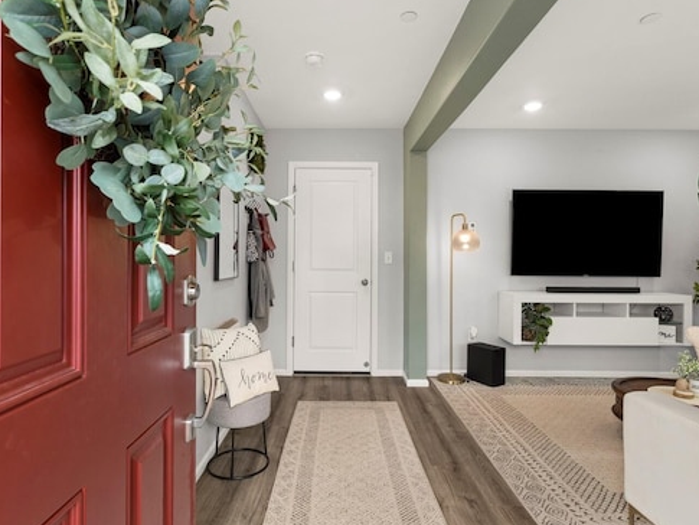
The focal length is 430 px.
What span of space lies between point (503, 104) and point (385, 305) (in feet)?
6.72

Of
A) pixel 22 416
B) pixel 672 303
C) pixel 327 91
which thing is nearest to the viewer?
pixel 22 416

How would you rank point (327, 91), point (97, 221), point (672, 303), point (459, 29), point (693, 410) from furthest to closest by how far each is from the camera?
point (672, 303), point (327, 91), point (459, 29), point (693, 410), point (97, 221)

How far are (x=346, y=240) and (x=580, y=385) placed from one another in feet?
8.35

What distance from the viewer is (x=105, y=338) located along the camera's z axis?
0.68 meters

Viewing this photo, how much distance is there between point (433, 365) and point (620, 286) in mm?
2014

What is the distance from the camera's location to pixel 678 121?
404 centimetres

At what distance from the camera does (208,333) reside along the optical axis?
7.26 feet

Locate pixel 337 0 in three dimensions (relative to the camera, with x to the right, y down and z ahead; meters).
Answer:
(-0.06, -1.29, 2.11)

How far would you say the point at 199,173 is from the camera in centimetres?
59

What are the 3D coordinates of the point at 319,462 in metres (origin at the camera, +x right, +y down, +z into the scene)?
(-0.17, 1.12, 2.39)

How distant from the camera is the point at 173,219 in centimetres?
66

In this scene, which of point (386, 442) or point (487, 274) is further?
point (487, 274)

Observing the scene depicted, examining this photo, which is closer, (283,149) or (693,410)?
(693,410)

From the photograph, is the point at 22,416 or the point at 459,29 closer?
the point at 22,416

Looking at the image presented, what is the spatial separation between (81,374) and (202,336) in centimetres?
167

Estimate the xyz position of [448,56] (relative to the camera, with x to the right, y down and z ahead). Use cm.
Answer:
(57, -119, 249)

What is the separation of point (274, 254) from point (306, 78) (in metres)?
1.69

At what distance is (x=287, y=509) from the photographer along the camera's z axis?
1939 mm

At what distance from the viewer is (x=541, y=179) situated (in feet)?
14.1

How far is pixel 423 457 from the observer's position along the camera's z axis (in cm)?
247

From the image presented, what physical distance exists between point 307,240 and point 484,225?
1758mm

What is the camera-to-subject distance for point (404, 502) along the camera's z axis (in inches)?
79.5
